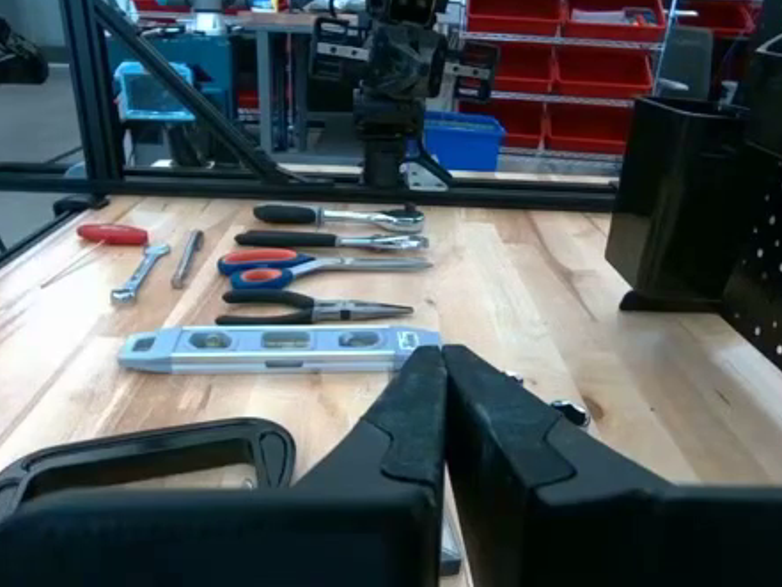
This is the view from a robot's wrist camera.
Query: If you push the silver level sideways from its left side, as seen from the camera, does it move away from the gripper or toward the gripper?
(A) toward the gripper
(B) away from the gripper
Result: A
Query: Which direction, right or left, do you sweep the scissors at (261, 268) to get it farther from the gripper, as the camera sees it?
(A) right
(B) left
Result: B
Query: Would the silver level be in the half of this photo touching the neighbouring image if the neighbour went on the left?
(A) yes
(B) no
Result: A
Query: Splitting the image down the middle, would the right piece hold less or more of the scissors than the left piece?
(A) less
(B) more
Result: A
